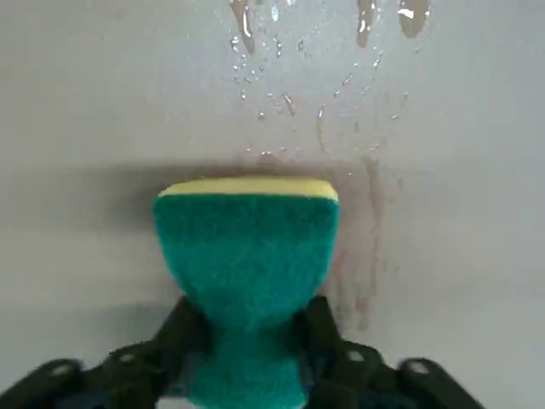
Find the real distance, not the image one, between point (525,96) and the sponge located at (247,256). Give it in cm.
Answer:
~13.4 cm
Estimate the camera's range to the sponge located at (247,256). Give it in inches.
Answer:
~4.8 in
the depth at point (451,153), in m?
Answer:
~0.144 m
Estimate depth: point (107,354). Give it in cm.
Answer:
~17.1 cm
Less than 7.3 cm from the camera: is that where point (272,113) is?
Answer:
no
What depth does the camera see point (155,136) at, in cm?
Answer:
~14.1 cm
